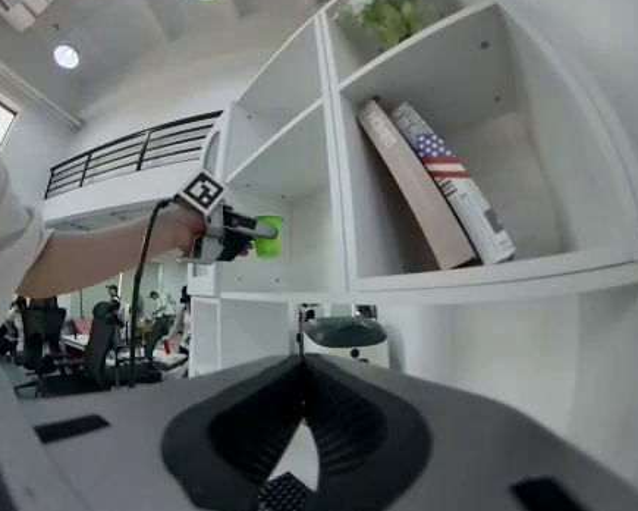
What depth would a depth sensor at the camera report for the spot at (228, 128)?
23.7 inches

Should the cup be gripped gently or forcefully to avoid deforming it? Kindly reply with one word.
Gently

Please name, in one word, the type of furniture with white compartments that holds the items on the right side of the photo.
Shelf

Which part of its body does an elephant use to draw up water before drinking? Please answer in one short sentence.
An elephant uses its trunk to draw up water.

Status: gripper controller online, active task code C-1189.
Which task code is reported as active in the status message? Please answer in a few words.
Task code C-1189

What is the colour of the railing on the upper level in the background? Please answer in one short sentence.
The railing is black.

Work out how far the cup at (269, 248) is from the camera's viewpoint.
16.6 inches

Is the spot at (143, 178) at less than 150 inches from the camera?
yes

